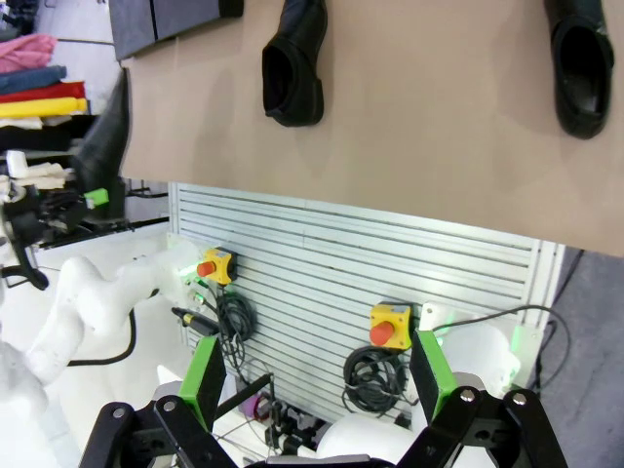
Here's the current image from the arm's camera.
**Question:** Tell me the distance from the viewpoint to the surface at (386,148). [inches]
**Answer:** around 19.9 inches

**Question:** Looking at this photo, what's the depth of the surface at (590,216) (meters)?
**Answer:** around 0.360 meters

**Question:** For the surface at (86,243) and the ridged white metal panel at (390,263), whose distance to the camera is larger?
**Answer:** the surface at (86,243)

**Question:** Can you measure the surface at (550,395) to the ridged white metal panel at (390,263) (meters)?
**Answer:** around 1.151 meters

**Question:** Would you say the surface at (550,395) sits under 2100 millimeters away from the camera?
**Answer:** yes

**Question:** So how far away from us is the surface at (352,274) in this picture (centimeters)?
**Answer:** around 74.8 centimeters

